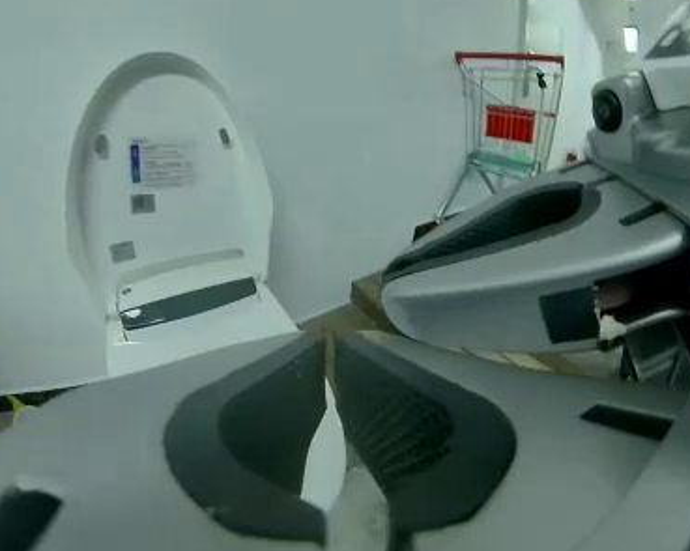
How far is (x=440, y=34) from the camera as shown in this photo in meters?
0.859

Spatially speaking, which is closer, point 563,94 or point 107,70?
point 107,70

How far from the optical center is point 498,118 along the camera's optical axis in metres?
1.095

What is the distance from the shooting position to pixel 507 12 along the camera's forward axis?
105.3 cm

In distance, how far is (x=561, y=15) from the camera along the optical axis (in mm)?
1487

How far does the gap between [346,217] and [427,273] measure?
37.98 inches

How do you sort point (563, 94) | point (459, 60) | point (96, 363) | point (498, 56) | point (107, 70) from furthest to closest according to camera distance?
point (563, 94) > point (459, 60) > point (498, 56) > point (96, 363) > point (107, 70)

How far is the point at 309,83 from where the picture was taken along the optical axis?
2.220 feet

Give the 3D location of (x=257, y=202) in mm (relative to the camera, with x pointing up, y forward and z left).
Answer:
(168, 639, 210)

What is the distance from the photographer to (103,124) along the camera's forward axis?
0.401 m

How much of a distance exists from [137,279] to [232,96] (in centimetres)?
50.5

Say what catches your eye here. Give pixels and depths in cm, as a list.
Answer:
- upright lid (169, 187): 54.1 cm

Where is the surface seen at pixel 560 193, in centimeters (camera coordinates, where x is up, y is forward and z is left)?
(2.8, 9.9, -8.9)

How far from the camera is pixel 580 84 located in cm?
229.1

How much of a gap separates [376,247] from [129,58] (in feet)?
3.515

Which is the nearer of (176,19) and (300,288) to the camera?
(176,19)

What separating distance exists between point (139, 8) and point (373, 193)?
0.938 meters

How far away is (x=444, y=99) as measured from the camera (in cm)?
104.5
